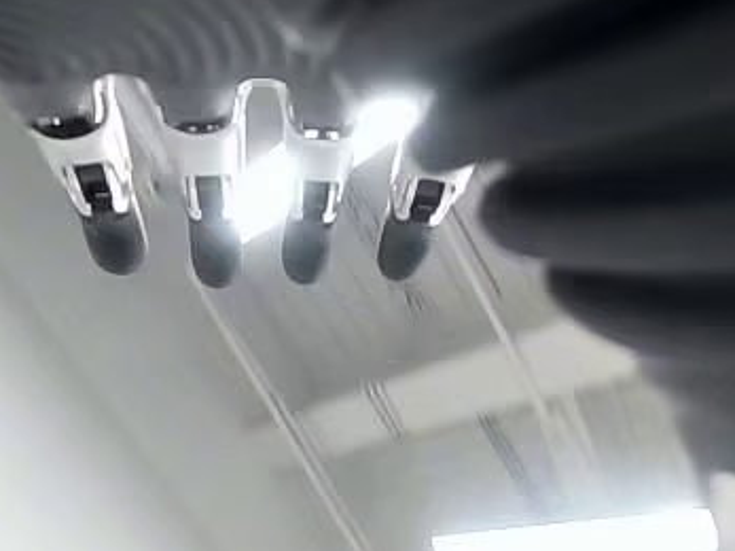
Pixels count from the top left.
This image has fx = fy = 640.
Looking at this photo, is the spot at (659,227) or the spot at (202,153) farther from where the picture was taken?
The spot at (202,153).
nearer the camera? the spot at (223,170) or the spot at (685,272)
The spot at (685,272).
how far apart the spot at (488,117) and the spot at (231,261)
12.6 centimeters.
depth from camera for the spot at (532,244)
8.1 centimeters.
